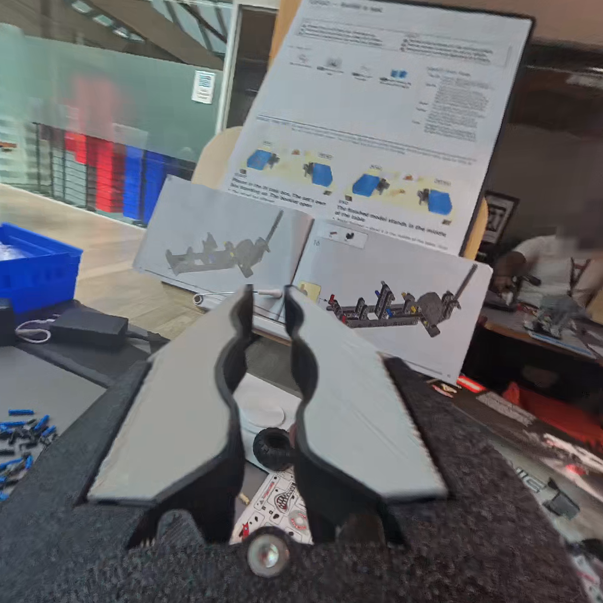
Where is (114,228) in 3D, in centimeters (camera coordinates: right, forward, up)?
(-227.3, 419.7, 86.9)

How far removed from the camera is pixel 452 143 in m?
0.422

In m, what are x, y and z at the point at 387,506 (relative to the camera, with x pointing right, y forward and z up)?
(0.015, 0.062, -0.036)

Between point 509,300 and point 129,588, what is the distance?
7.473 ft

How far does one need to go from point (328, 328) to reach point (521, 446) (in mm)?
318

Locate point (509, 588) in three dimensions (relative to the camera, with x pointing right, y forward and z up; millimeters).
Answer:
(30, 52, -42)

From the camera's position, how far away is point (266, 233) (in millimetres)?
419

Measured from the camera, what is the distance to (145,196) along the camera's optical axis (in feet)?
14.990

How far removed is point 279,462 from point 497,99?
47.3 cm

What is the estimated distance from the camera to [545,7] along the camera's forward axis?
2.976 meters

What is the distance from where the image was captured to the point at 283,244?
41.4 centimetres

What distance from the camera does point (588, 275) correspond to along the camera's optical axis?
6.491ft

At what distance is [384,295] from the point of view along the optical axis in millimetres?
389

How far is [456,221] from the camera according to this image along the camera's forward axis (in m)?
0.399

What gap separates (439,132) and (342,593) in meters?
0.466

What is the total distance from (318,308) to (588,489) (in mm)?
322

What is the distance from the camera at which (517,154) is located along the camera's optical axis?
134.27 inches
